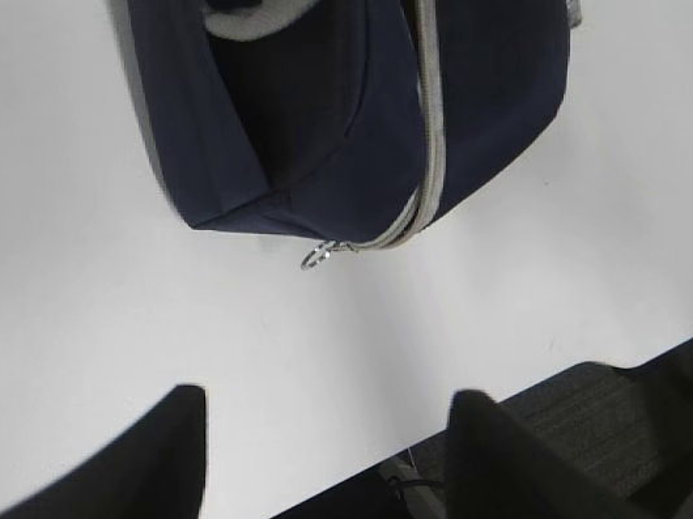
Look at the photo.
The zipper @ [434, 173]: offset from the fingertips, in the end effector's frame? Right 45 mm; up 22 mm; forward 175 mm.
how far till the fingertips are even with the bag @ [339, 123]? Approximately 139 mm.
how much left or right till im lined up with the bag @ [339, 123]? Right 3 mm.
